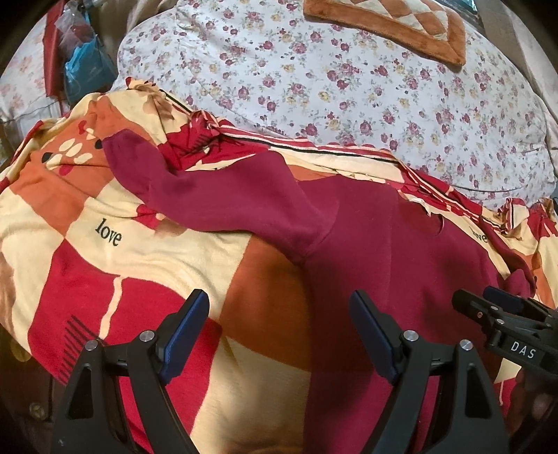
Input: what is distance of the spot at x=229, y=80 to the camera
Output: approximately 36.8 centimeters
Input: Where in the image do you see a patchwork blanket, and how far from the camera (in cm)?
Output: x=146, y=244, 21.6 centimeters
